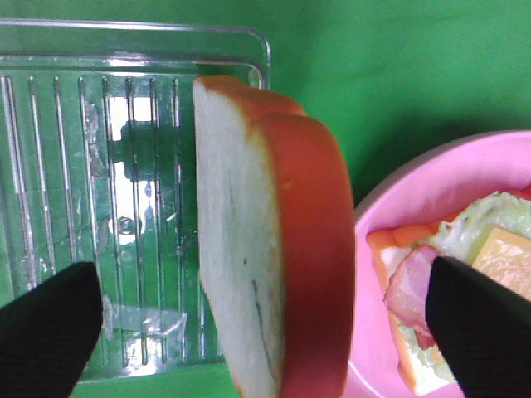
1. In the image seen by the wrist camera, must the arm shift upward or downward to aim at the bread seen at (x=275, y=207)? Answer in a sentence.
That's a move up.
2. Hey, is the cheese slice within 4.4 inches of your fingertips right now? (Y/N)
N
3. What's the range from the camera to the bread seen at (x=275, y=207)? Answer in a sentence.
The camera is 3.6 inches from the bread seen at (x=275, y=207).
